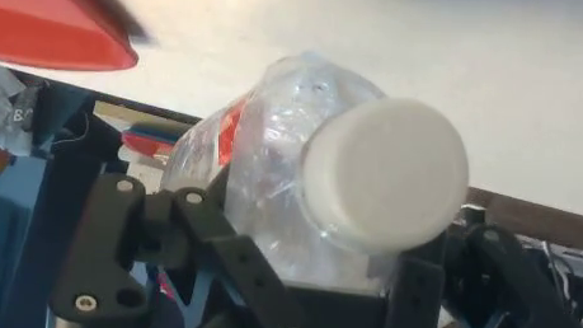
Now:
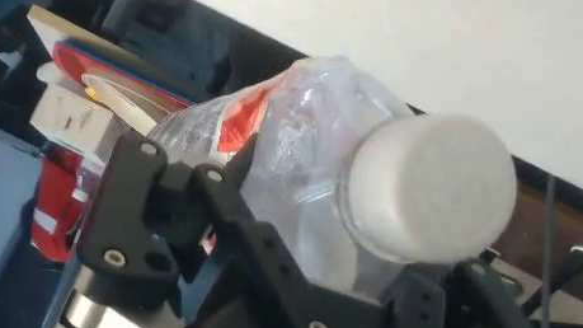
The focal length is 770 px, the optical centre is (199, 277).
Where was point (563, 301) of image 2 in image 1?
out of view
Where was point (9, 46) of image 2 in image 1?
hidden
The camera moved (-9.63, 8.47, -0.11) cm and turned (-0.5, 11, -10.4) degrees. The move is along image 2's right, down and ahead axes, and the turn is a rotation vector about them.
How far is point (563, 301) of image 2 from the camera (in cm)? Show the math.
Match in image 1: out of view, so can't triangulate
Estimated depth: about 136.4 cm
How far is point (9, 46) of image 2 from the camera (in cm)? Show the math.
Match in image 1: hidden, so can't triangulate
Estimated depth: about 367.7 cm
